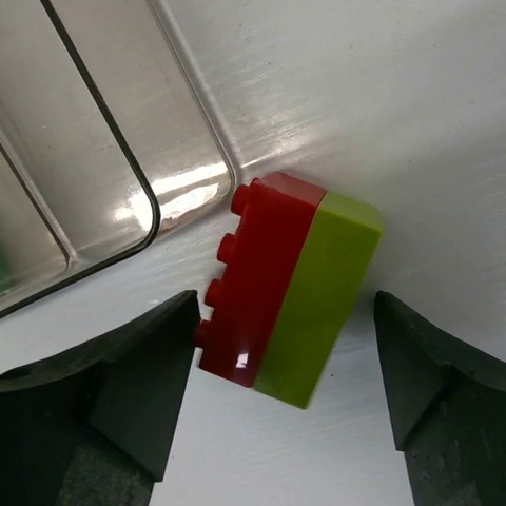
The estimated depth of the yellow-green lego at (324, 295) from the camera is 118 mm.
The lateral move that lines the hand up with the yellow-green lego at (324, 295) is 12 mm to the right.
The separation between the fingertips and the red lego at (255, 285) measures 31 mm.
